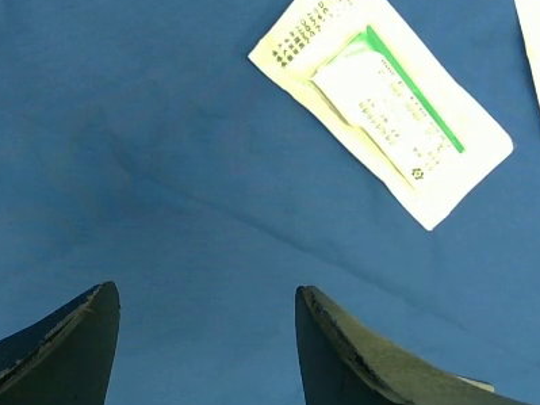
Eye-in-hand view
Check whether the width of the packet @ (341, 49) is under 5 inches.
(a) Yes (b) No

a

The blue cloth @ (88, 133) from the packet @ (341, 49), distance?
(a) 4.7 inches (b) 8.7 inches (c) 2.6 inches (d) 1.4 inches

a

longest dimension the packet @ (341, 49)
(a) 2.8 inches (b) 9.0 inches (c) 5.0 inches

c

